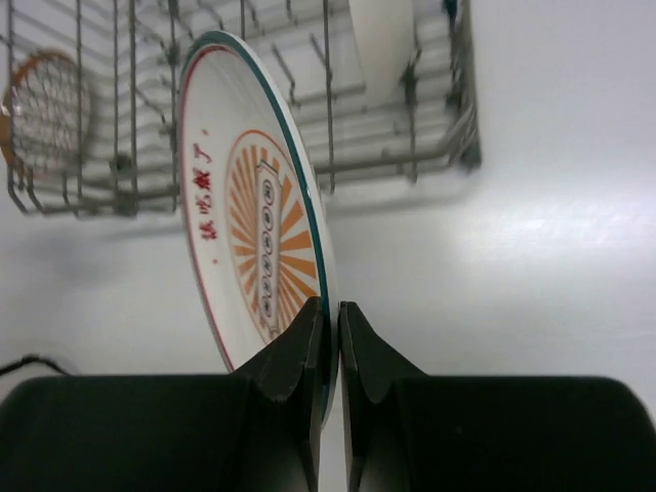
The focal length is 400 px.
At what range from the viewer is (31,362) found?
1.993ft

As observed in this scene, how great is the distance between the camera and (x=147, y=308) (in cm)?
56.2

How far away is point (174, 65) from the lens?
0.53 m

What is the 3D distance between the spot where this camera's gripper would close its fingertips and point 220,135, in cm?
13.0

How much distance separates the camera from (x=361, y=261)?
448mm

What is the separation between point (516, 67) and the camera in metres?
0.40

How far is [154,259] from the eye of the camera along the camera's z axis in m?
0.56

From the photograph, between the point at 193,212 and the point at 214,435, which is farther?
the point at 193,212

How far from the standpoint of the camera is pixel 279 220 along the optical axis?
20.0 cm

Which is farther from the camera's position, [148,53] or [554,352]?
[148,53]

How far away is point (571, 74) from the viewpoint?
0.38m

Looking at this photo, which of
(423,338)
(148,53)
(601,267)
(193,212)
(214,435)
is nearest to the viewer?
(214,435)

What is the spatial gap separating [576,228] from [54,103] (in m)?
0.76

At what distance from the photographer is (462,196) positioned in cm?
41.1

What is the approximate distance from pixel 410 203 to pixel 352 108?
0.414 ft

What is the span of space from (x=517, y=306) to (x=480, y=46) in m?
0.27

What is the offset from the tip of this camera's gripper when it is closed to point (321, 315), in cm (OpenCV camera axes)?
(-0.2, -0.1, -2.2)

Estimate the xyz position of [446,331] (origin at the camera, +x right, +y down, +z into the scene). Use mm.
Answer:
(113, 83, 412)

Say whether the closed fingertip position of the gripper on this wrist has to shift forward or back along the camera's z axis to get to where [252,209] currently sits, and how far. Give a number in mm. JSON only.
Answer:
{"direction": "forward", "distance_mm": 74}

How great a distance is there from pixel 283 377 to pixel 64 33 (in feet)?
2.64

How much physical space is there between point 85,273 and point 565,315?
2.110ft

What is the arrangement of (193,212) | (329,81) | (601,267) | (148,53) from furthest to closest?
(148,53) → (329,81) → (601,267) → (193,212)

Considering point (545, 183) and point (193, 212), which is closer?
point (193, 212)

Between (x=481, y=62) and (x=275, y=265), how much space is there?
1.102 ft

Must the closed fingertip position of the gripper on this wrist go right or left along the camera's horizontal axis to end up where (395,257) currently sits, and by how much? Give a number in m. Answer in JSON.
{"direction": "right", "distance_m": 0.067}

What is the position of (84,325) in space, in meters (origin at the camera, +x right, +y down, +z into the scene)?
(-0.382, 0.113, 0.608)

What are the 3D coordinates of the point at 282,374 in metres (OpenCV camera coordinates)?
(-0.010, 0.024, 0.080)
